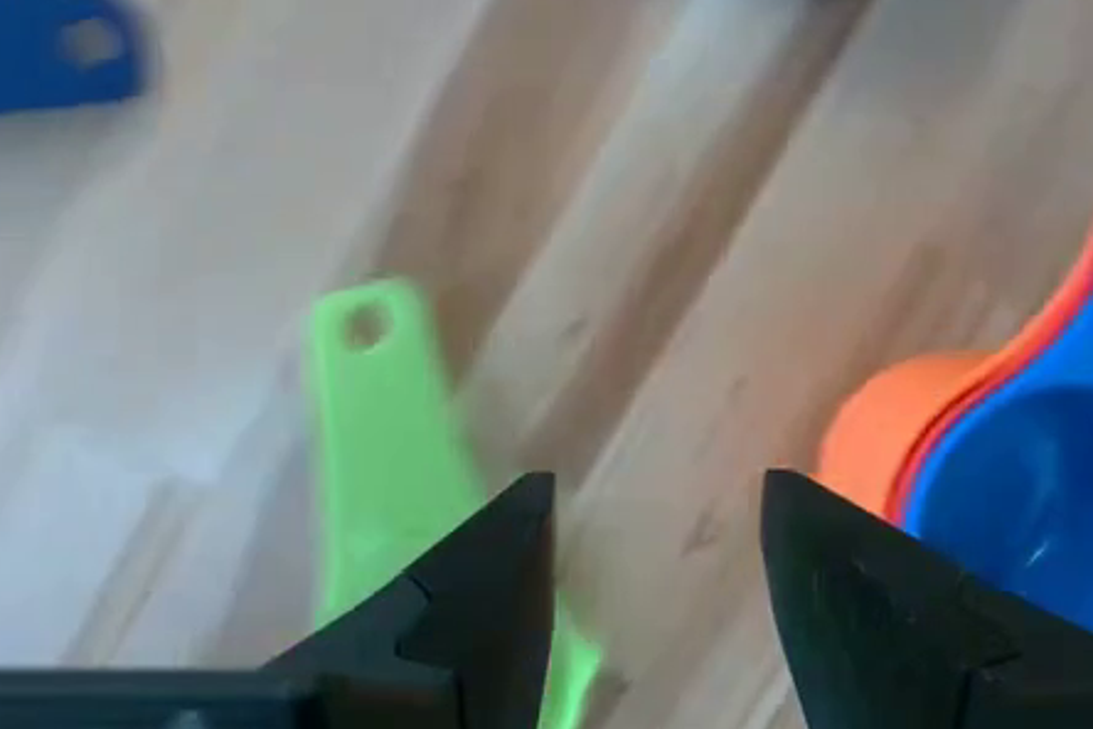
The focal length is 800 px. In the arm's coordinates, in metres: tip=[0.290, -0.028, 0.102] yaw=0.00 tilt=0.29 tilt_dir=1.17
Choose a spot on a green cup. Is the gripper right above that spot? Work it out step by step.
Green cup: pixel (382, 414)
Spot straight below the gripper: (587, 405)
Error right in the picture ≈ -0.052 m
Error up in the picture ≈ 0.002 m
Picture right, in the arm's axes = (cos(yaw), sin(yaw)) = (cos(0.00), sin(0.00)) = (1.000, 0.000)
Picture up, in the arm's axes = (-sin(yaw), cos(yaw)) = (0.000, 1.000)
Move = error right · picture right + error up · picture up = -0.052 · (1.000, 0.000) + 0.002 · (0.000, 1.000) = (-0.052, 0.002) m
Goal = tip + move = (0.290, -0.028) + (-0.052, 0.002) = (0.238, -0.026) m
Length of the move = √((-0.052)² + 0.002²) = 0.052 m
Lined up (within 0.02 m)? 0.052 ≥ 0.02, so no
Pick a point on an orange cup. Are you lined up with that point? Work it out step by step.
Orange cup: pixel (904, 414)
Spot straight below the gripper: (587, 405)
Error right in the picture ≈ 0.073 m
Error up in the picture ≈ 0.002 m
Picture right, in the arm's axes = (cos(yaw), sin(yaw)) = (cos(0.00), sin(0.00)) = (1.000, 0.000)
Picture up, in the arm's axes = (-sin(yaw), cos(yaw)) = (0.000, 1.000)
Move = error right · picture right + error up · picture up = 0.073 · (1.000, 0.000) + 0.002 · (0.000, 1.000) = (0.073, 0.002) m
Goal = tip + move = (0.290, -0.028) + (0.073, 0.002) = (0.363, -0.026) m
Length of the move = √(0.073² + 0.002²) = 0.073 m
Lined up (within 0.02 m)? 0.073 ≥ 0.02, so no
